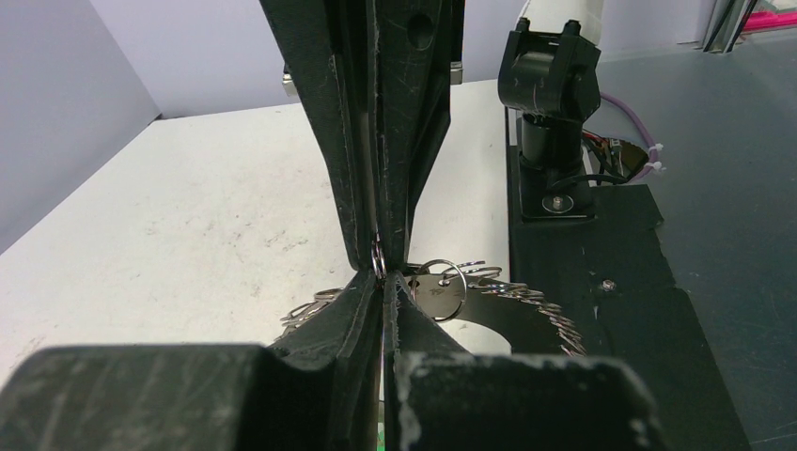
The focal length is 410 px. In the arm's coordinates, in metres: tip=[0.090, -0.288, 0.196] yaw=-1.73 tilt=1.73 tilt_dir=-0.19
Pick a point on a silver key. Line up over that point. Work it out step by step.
Silver key: at (434, 291)
Going straight down, the gripper lands at: (382, 276)
Gap right in the image ~ 0.017 m
Gap up in the image ~ 0.000 m
Image right, in the arm's axes = (cos(yaw), sin(yaw)) = (cos(-1.73), sin(-1.73)) = (-0.159, -0.987)
Image up, in the arm's axes = (-sin(yaw), cos(yaw)) = (0.987, -0.159)
Move = gap right * image right + gap up * image up = 0.017 * (-0.159, -0.987) + 0.000 * (0.987, -0.159) = (-0.003, -0.017) m
Target = tip + move = (0.090, -0.288) + (-0.003, -0.017) = (0.087, -0.305) m
Distance to move = sqrt((-0.003)**2 + (-0.017)**2) = 0.017 m
Lined up before moving (within 0.02 m)? 0.017 < 0.02, so yes
